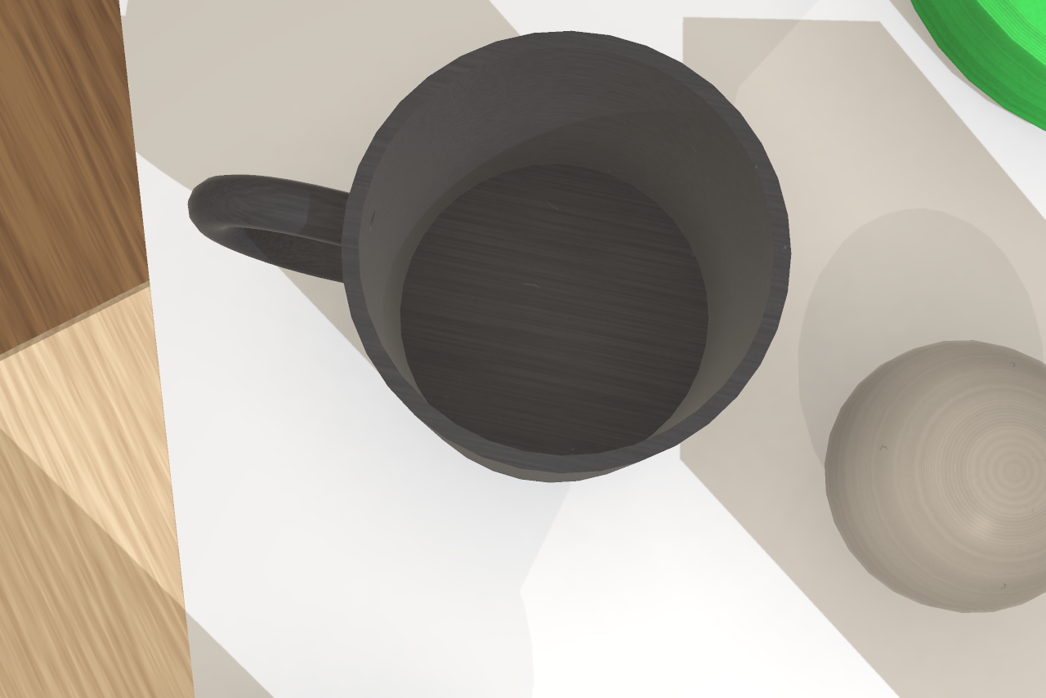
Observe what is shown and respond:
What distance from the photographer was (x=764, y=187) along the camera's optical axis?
222 mm

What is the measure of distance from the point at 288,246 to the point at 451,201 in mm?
44

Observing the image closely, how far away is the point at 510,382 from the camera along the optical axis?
29.6 centimetres

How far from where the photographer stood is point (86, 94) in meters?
0.944

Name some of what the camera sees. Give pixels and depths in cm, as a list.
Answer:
- mug (544, 252): 30.0 cm

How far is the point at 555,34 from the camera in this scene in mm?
226

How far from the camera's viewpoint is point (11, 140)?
0.940m

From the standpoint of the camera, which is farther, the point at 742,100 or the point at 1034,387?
the point at 742,100

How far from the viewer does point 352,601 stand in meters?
0.294

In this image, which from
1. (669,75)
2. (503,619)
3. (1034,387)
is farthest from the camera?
(503,619)

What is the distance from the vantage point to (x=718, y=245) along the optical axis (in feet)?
0.892

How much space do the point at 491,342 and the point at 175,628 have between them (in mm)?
98

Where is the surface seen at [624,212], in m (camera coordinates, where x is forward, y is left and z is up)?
(0.301, -0.024, 0.032)

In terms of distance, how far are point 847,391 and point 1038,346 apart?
1.83 inches

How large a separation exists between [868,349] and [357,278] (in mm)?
137

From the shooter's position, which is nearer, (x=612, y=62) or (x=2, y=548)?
(x=612, y=62)

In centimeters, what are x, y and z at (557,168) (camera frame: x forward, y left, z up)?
(30.2, -0.8, 4.3)

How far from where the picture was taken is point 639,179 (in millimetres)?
294
